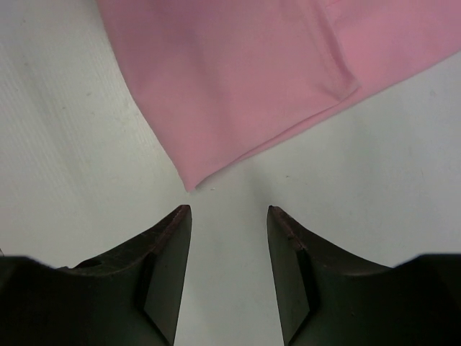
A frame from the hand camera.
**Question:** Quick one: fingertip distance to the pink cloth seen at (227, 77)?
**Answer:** 0.139 m

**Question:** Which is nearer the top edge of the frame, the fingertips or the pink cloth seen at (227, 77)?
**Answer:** the pink cloth seen at (227, 77)

